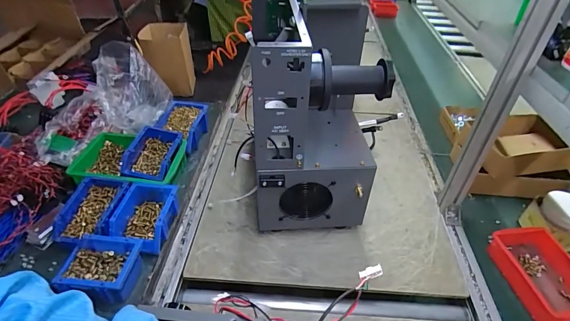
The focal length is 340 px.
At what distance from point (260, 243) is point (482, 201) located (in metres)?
0.613

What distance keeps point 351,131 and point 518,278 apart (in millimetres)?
470

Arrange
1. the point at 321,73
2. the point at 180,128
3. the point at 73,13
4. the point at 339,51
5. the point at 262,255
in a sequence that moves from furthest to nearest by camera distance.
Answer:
the point at 73,13 > the point at 180,128 > the point at 339,51 > the point at 262,255 > the point at 321,73

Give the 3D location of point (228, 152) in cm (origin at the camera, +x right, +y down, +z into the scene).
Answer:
(-17.1, -2.3, 105.1)

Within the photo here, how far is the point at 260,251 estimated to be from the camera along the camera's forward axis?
0.759 m

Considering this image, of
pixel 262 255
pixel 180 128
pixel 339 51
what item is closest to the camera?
pixel 262 255

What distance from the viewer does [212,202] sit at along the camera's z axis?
0.857 meters

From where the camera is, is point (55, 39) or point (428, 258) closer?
point (428, 258)

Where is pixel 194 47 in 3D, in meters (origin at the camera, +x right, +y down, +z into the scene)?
(-0.403, -0.506, 1.553)

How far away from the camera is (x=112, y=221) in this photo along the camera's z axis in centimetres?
71.7

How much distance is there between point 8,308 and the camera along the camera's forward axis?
283 millimetres

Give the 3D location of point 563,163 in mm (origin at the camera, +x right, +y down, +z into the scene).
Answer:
(735, 7, 887)

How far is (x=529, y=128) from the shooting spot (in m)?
1.033

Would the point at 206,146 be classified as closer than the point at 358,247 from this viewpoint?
No

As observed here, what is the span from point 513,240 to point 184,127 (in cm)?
88.7

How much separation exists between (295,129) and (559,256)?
63.8 cm

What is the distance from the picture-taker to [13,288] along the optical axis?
30.3 centimetres

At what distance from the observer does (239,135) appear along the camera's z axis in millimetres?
1075

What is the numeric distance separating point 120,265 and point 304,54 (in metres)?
0.520

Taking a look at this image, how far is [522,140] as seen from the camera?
1012mm

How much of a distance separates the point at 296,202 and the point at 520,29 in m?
0.536

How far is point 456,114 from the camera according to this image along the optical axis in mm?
1198

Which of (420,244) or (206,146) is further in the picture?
(206,146)
